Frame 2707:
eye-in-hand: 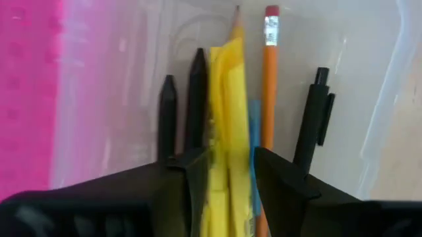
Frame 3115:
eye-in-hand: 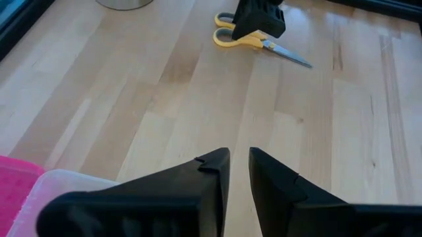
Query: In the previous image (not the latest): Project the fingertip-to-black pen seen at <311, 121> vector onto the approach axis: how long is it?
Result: roughly 0.6 inches
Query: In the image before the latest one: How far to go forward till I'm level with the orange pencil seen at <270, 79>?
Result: roughly 0.6 inches
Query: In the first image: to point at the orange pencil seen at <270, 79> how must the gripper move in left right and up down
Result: right: 0.8 inches, up: 1.5 inches
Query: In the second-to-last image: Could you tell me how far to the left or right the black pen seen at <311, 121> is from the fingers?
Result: right: 1.7 inches
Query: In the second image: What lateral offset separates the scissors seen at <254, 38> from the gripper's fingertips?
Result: right: 2.5 inches
